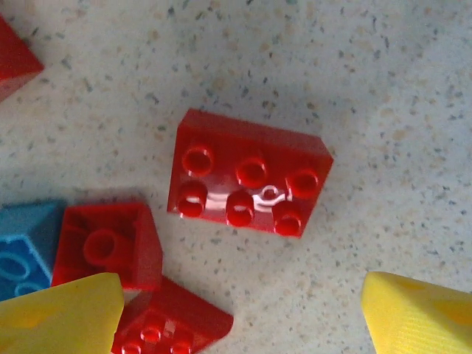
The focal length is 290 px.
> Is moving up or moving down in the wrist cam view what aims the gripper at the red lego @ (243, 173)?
up
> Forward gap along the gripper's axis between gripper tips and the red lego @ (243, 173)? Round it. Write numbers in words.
one centimetre
